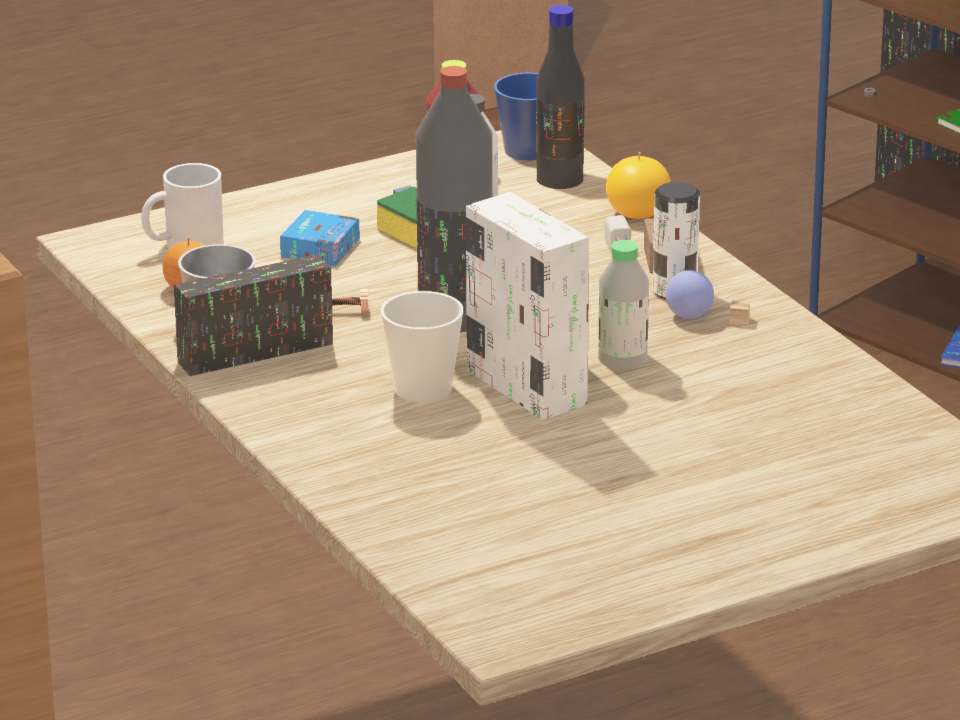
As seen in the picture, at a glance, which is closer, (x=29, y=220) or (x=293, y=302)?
(x=293, y=302)

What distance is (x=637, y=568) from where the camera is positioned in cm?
366.4

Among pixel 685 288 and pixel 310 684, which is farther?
pixel 310 684

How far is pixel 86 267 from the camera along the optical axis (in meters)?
4.28

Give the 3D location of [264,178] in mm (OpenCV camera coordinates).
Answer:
(-379, -319, 6245)

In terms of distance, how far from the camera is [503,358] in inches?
156.42

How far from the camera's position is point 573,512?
148.21 inches

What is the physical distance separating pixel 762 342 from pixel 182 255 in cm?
68.0

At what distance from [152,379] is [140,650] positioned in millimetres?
788

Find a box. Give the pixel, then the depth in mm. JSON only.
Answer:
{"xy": [320, 236], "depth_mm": 4289}

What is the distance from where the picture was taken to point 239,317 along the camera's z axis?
4.03 metres

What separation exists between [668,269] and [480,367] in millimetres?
295

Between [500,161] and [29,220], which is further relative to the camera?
[29,220]

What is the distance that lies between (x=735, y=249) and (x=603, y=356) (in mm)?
1966

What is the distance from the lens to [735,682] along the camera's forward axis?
4.82 metres

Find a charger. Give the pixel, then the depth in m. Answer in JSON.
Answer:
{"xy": [616, 229], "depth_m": 4.294}

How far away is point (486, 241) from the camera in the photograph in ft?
12.90

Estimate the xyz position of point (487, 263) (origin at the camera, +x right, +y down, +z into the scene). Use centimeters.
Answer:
(0.8, -10.7, 394.4)

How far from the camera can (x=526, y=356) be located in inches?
154.82
